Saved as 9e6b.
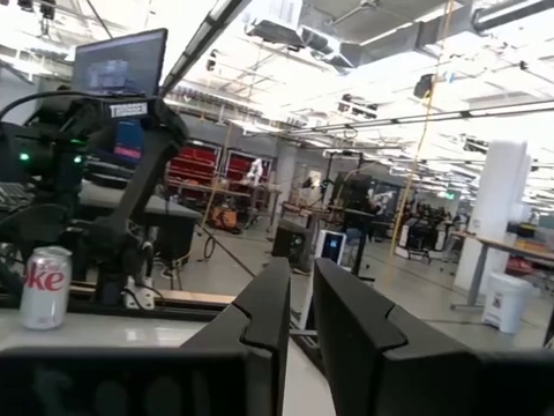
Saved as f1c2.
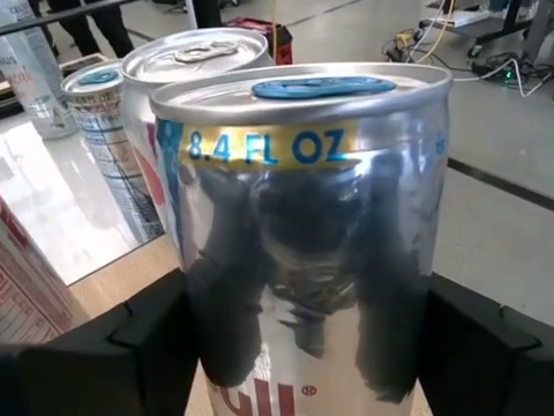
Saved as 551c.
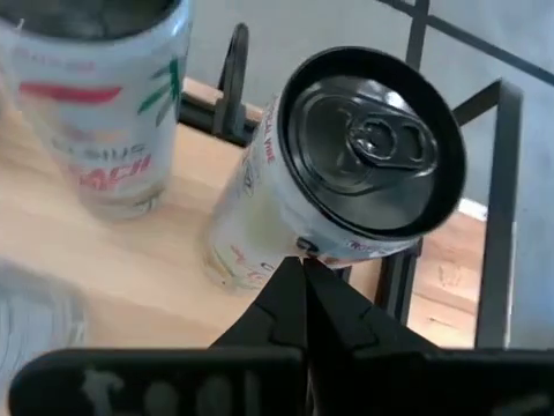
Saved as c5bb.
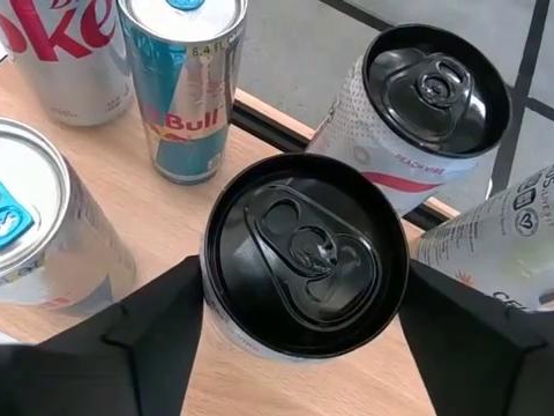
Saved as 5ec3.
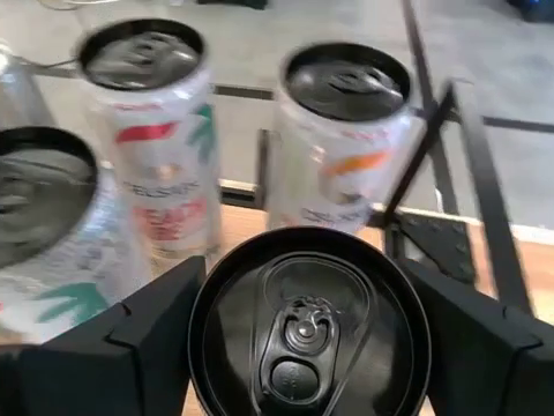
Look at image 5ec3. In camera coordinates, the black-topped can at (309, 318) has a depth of 0.09 metres.
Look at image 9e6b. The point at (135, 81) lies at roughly 1.27 metres from the camera.
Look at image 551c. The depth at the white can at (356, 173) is 0.10 metres.
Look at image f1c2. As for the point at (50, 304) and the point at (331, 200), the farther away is the point at (50, 304).
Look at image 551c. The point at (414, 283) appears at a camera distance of 0.32 metres.
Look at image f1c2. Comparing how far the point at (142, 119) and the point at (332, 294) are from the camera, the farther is the point at (142, 119).
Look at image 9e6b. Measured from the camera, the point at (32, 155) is 0.51 metres away.
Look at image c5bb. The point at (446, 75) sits 0.13 metres from the camera.
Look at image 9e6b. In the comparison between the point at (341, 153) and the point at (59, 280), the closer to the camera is the point at (59, 280).
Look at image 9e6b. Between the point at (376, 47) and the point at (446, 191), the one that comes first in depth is the point at (376, 47).
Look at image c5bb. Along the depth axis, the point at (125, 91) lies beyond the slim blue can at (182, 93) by 0.09 metres.
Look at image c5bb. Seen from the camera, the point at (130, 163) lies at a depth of 0.26 metres.
